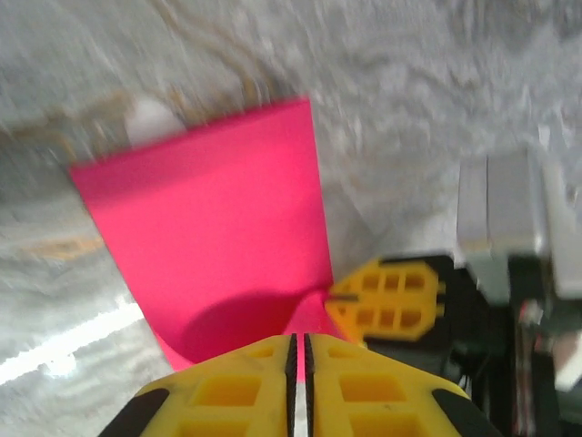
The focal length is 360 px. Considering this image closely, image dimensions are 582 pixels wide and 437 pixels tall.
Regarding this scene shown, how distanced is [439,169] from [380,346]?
0.138 metres

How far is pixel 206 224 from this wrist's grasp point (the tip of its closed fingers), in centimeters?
7.5

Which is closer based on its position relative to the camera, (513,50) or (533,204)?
(533,204)

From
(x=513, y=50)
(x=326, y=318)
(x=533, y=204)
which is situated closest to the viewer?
(x=533, y=204)

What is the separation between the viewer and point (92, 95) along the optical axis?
11.4cm

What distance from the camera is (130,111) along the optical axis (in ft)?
0.402

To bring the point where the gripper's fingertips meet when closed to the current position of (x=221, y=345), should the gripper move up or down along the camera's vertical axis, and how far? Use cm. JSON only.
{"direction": "down", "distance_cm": 2.3}

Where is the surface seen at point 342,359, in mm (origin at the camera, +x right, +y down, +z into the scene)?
(10, 29, 74)

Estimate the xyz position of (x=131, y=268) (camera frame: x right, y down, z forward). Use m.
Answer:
(-0.062, 0.019, 0.134)

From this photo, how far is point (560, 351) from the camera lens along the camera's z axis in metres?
0.142

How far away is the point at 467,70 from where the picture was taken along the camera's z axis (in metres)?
0.238

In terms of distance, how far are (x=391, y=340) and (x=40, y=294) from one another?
0.140 meters

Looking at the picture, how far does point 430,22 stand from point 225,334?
204 millimetres

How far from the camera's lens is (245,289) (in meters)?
0.168

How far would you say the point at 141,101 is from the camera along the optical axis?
0.124 m

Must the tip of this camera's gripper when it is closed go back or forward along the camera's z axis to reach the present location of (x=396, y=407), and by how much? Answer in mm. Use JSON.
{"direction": "back", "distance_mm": 36}

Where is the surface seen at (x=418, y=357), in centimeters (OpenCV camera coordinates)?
(5.3, 6.0, 15.4)

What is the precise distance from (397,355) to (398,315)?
0.060ft

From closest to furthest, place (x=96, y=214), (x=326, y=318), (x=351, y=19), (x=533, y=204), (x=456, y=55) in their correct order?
(x=533, y=204), (x=96, y=214), (x=351, y=19), (x=326, y=318), (x=456, y=55)

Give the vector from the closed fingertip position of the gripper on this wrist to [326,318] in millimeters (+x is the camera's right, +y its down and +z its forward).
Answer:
(15, 19, 103)

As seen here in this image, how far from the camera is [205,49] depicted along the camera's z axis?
13.3 cm

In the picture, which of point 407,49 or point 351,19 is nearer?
point 351,19

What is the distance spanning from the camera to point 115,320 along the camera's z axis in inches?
5.39

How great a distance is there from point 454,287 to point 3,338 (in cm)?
17.6

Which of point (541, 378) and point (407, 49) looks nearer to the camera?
point (541, 378)

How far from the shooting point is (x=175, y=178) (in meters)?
0.135

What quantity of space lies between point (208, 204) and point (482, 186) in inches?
3.99
